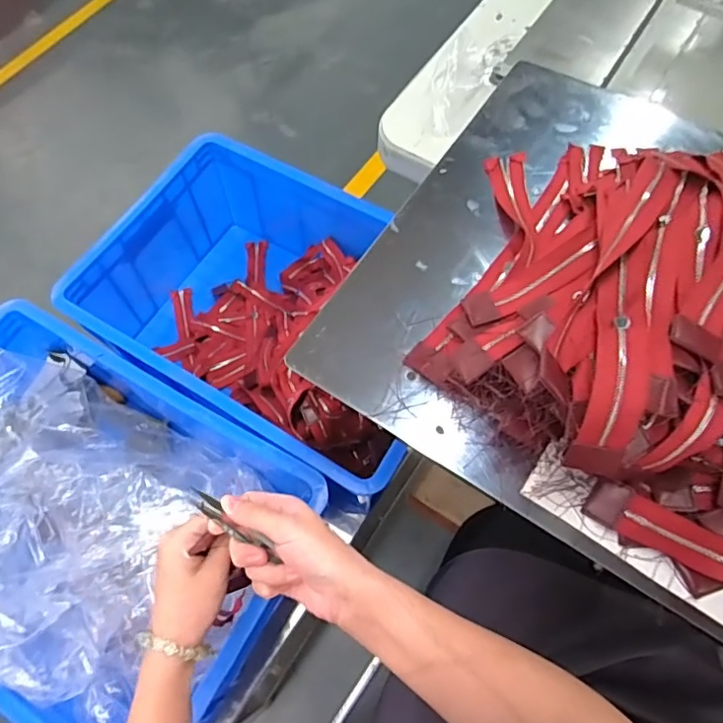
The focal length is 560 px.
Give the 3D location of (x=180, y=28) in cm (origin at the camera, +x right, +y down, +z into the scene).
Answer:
(-68.1, -125.4, 207.3)

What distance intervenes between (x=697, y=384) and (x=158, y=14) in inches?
93.89

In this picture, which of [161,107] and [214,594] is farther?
[161,107]

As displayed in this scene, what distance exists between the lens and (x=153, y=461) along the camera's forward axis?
2.510ft

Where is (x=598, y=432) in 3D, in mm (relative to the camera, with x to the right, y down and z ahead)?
(154, 46, 382)

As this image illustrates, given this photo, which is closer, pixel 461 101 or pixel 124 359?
pixel 124 359

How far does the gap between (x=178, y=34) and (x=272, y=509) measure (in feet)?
7.26

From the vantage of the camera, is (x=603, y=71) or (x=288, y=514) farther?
(x=603, y=71)

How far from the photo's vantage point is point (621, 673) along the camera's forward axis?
1.853ft

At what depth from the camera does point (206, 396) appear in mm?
686

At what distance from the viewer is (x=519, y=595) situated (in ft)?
2.20

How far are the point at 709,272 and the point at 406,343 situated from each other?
0.758 feet

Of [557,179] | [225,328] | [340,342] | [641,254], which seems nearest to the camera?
[641,254]

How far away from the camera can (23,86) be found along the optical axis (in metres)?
1.97

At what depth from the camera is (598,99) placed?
619 millimetres

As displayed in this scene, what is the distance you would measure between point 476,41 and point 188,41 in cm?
168.5

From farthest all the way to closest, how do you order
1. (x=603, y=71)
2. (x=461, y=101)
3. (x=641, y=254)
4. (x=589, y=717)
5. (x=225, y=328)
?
(x=225, y=328) → (x=461, y=101) → (x=603, y=71) → (x=641, y=254) → (x=589, y=717)

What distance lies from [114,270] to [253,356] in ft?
0.80

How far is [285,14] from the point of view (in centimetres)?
210.8

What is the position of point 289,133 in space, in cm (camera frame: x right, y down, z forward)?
(-22.8, -71.4, 175.2)

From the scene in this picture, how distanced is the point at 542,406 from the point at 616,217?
0.547 ft

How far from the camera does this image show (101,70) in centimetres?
201.3

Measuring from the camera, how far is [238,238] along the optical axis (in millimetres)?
1029
